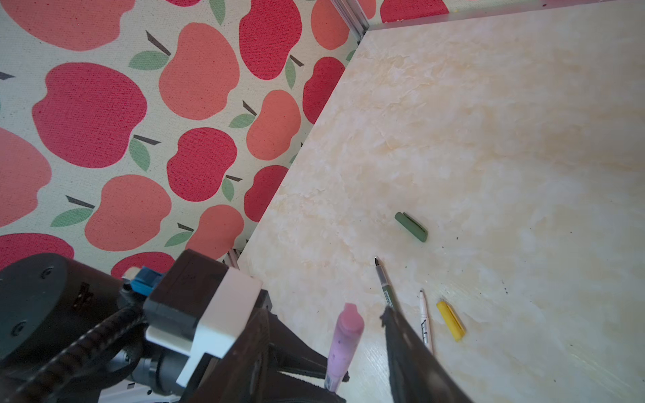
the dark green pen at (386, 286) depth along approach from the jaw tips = 7.1in
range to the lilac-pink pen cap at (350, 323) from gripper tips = 0.6in
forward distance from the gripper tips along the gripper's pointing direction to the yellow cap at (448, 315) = 4.7in
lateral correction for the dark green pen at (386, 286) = Right
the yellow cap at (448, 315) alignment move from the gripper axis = Right by 6.1in, then down by 6.5in
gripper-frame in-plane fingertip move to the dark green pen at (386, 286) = Right by 3.7in, then down by 7.3in
